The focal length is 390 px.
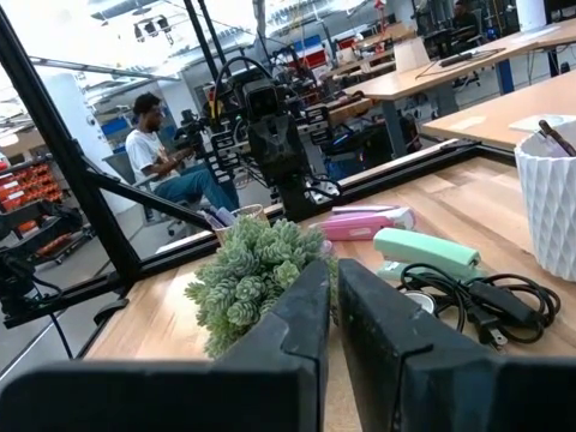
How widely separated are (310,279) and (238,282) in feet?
0.780

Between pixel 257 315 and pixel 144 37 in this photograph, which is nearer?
pixel 257 315

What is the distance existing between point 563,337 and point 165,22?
5385 millimetres

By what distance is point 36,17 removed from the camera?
4.340 m

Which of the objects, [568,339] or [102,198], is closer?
[568,339]

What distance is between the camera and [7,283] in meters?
0.765

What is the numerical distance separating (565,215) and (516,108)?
815mm

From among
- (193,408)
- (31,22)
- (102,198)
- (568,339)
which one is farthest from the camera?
(31,22)

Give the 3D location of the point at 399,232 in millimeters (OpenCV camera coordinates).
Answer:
(127, 18, 444)

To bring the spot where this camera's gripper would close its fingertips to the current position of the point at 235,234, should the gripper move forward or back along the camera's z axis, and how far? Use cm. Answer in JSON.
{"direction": "forward", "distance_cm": 25.5}

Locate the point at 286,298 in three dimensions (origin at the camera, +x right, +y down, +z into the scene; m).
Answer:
(0.000, 0.017, 0.081)

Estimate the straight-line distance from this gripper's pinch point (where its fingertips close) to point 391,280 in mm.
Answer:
359

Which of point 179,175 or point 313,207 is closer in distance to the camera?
point 313,207

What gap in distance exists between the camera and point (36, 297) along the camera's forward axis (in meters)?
0.809

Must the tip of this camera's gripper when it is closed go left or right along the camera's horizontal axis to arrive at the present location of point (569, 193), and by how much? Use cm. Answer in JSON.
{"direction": "right", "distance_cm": 20.8}

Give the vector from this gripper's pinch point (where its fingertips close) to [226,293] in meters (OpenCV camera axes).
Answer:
(-0.062, 0.043, 0.204)

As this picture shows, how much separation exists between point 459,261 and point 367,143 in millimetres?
2304

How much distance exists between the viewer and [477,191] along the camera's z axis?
59.2 centimetres

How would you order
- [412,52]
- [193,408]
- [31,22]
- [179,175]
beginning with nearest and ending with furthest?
1. [193,408]
2. [412,52]
3. [179,175]
4. [31,22]

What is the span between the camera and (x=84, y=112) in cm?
463.3

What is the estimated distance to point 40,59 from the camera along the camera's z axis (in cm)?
442.5

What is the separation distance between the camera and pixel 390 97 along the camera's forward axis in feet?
6.391

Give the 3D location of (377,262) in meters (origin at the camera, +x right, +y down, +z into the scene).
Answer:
(0.116, 0.059, 0.503)

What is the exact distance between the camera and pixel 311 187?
75.0 cm

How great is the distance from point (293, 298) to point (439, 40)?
469.7cm

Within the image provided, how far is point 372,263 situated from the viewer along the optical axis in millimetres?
503

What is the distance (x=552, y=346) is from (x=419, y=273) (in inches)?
5.21
